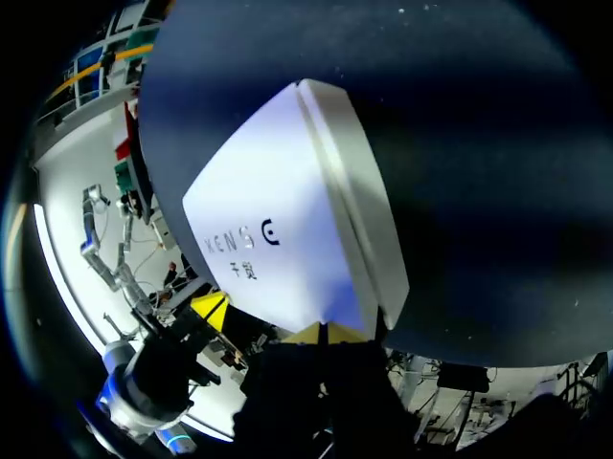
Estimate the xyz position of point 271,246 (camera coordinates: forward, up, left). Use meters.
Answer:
(0.110, -0.001, 0.027)

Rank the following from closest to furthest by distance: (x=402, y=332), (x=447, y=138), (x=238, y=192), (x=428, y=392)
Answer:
(x=447, y=138)
(x=238, y=192)
(x=402, y=332)
(x=428, y=392)

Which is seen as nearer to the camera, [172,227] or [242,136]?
[242,136]

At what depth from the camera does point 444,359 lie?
0.497 feet

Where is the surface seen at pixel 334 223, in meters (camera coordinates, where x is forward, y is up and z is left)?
(0.081, 0.009, -0.006)

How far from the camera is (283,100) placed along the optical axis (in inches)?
2.76

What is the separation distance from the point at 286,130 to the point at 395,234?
0.275 ft

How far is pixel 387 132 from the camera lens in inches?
3.65

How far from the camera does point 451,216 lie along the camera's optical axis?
95 millimetres

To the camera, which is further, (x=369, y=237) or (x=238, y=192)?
(x=238, y=192)

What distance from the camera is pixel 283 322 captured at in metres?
0.138

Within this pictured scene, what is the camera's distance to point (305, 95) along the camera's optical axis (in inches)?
2.72

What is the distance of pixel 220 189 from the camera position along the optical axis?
12.2 cm

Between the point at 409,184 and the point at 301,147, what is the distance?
2.50 inches

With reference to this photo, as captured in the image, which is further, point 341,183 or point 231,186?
point 231,186

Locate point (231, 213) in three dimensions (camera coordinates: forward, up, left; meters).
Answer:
(0.124, 0.021, 0.059)

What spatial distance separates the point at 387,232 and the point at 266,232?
0.219ft

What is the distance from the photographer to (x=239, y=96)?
0.129 metres

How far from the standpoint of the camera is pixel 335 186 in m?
0.080

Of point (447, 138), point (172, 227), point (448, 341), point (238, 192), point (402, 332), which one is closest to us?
point (447, 138)

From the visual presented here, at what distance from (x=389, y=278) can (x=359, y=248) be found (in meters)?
0.031

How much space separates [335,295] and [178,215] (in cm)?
47.0

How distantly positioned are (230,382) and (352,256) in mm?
3915
